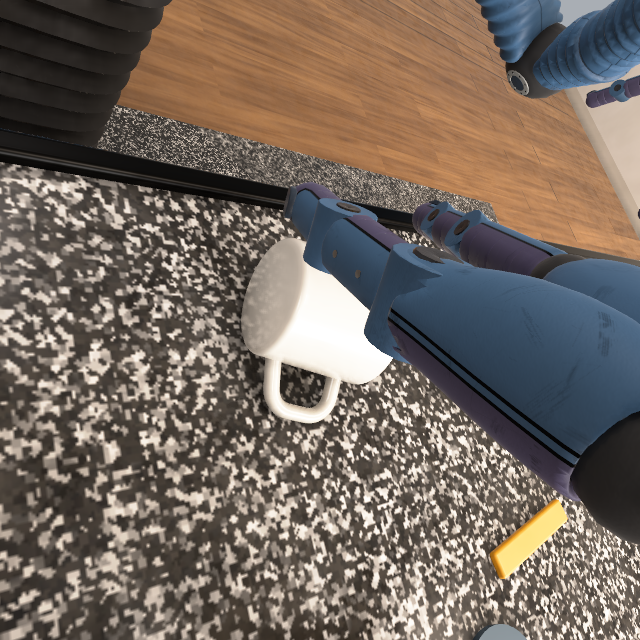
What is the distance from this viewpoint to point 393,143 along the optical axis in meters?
2.435

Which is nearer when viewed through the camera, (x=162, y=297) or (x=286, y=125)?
(x=162, y=297)

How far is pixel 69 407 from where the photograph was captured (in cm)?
30.2

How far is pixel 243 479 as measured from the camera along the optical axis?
0.349 m

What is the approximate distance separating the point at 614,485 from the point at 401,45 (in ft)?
10.586

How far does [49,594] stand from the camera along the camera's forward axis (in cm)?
26.2

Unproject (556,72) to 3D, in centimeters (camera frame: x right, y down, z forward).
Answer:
(35.6, -37.2, 83.7)

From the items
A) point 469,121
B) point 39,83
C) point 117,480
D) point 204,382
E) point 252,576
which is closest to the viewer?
point 117,480

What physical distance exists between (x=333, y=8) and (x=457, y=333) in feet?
9.540

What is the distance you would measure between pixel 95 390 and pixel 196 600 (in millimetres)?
128

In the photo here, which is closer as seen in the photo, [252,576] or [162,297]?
[252,576]

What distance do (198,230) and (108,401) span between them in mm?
149

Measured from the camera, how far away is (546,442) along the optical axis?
0.085m

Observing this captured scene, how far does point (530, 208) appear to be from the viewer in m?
3.106

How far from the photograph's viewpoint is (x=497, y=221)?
2732mm

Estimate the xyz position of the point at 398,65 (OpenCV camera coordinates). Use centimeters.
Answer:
(39.5, -128.0, 280.0)

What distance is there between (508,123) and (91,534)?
12.039ft

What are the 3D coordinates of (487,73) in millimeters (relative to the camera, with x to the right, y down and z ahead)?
(1082, -1592, 3595)

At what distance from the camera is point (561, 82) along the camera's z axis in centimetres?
84.7

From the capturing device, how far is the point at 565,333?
0.088 metres

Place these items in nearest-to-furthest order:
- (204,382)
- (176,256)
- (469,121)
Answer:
1. (204,382)
2. (176,256)
3. (469,121)

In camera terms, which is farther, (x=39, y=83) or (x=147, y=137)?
(x=147, y=137)

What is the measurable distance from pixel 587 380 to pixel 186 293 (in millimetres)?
327
